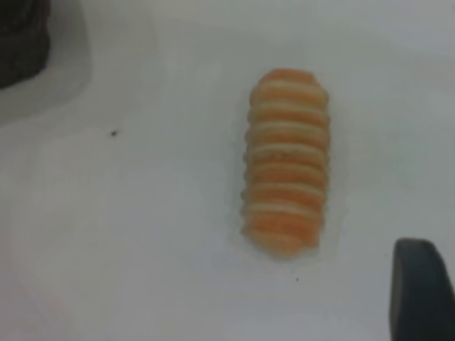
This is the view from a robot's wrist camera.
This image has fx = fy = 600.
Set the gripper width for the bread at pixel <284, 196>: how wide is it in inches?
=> 2.3
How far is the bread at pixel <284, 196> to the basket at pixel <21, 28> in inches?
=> 9.5
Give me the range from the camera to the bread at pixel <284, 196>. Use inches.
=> 16.3
